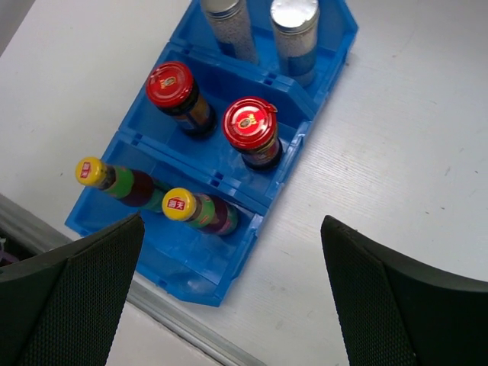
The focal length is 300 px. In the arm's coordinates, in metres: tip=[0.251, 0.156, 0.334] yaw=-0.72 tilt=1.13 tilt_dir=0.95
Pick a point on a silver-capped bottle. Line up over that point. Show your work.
Silver-capped bottle: pixel (293, 17)
Going straight down, the gripper lands at: (284, 246)
Offset right in the picture ≈ 0.032 m
Offset up in the picture ≈ 0.267 m
Picture right, in the arm's axes = (cos(yaw), sin(yaw)) = (cos(-0.72), sin(-0.72)) = (0.752, -0.659)
Picture up, in the arm's axes = (-sin(yaw), cos(yaw)) = (0.659, 0.752)
Move = offset right × picture right + offset up × picture up = 0.032 × (0.752, -0.659) + 0.267 × (0.659, 0.752) = (0.200, 0.180) m
New position = tip + move = (0.251, 0.156) + (0.200, 0.180) = (0.451, 0.336) m
Length of the move = √(0.200² + 0.180²) = 0.269 m
Lined up before the move (within 0.02 m)? 0.269 ≥ 0.02, so no
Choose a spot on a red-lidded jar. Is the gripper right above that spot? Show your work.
Red-lidded jar: pixel (249, 127)
Going straight down, the gripper lands at: (284, 246)
Offset right in the picture ≈ -0.026 m
Offset up in the picture ≈ 0.134 m
Picture right, in the arm's axes = (cos(yaw), sin(yaw)) = (cos(-0.72), sin(-0.72)) = (0.752, -0.659)
Picture up, in the arm's axes = (-sin(yaw), cos(yaw)) = (0.659, 0.752)
Move = offset right × picture right + offset up × picture up = -0.026 × (0.752, -0.659) + 0.134 × (0.659, 0.752) = (0.069, 0.118) m
New position = tip + move = (0.251, 0.156) + (0.069, 0.118) = (0.320, 0.274) m
Length of the move = √(0.069² + 0.118²) = 0.137 m
Lined up (within 0.02 m)? 0.137 ≥ 0.02, so no
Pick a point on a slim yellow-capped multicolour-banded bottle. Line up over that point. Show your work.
Slim yellow-capped multicolour-banded bottle: pixel (206, 213)
Going straight down, the gripper lands at: (284, 246)
Offset right in the picture ≈ -0.074 m
Offset up in the picture ≈ 0.032 m
Picture right, in the arm's axes = (cos(yaw), sin(yaw)) = (cos(-0.72), sin(-0.72)) = (0.752, -0.659)
Picture up, in the arm's axes = (-sin(yaw), cos(yaw)) = (0.659, 0.752)
Move = offset right × picture right + offset up × picture up = -0.074 × (0.752, -0.659) + 0.032 × (0.659, 0.752) = (-0.035, 0.073) m
New position = tip + move = (0.251, 0.156) + (-0.035, 0.073) = (0.216, 0.229) m
Length of the move = √((-0.035)² + 0.073²) = 0.081 m
Lined up before the move (within 0.02 m)? 0.081 ≥ 0.02, so no
